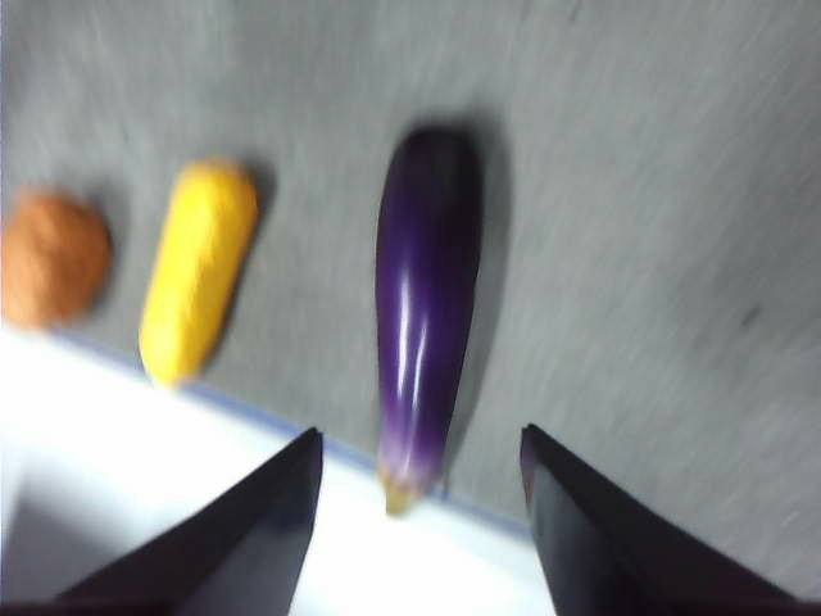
(1) How far ahead of the fingertips is the eggplant, measured along the gripper's pointing direction? Tell me briefly.
Solution: Close to 13.4 cm.
(2) Are the gripper and the eggplant aligned to within 1 cm? (Y/N)
Solution: N
